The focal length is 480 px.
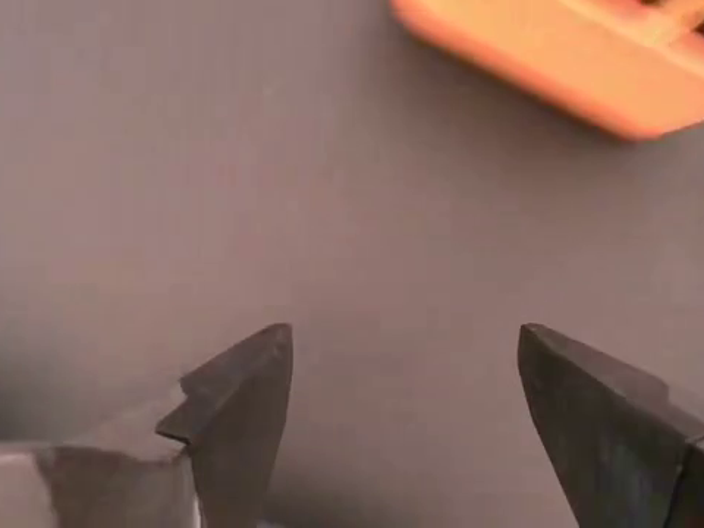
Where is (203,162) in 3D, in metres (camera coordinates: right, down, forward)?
(-0.075, -0.051, 0.242)

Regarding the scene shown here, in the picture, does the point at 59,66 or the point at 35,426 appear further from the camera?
the point at 59,66

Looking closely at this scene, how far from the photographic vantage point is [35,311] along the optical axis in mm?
222

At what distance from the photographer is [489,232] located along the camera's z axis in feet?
0.83

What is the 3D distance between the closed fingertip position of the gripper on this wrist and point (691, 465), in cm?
6.1

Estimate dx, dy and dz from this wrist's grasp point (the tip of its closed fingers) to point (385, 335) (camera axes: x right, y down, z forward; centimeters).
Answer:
(0.5, 1.6, 13.0)

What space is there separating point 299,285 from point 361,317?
0.04m

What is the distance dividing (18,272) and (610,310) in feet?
0.99

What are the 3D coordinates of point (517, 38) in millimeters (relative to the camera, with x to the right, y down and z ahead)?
(82, -112, 235)

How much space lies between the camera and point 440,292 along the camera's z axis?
246 millimetres

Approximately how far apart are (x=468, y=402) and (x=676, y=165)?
18.8 centimetres

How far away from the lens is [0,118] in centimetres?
23.3

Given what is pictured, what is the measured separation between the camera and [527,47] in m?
0.24

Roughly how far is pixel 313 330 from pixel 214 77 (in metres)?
0.14

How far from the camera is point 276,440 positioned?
9.3 cm

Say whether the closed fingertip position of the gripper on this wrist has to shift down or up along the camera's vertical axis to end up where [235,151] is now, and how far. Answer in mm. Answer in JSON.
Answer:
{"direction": "up", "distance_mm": 77}

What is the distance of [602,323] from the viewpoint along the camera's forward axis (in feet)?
0.83

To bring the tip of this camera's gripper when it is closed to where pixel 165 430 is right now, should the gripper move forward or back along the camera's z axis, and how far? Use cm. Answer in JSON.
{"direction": "back", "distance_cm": 4.8}

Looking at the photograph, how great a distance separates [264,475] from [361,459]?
15.4 cm

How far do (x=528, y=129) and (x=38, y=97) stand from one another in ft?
0.84

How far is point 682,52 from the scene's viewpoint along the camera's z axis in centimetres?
19.3

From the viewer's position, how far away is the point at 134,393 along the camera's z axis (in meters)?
0.22

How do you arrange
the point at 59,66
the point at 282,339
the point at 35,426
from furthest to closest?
1. the point at 59,66
2. the point at 35,426
3. the point at 282,339

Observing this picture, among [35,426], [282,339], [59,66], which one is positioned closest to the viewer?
[282,339]

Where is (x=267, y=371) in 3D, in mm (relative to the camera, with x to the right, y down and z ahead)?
(-15, 20, 86)

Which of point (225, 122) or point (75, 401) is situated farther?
point (225, 122)
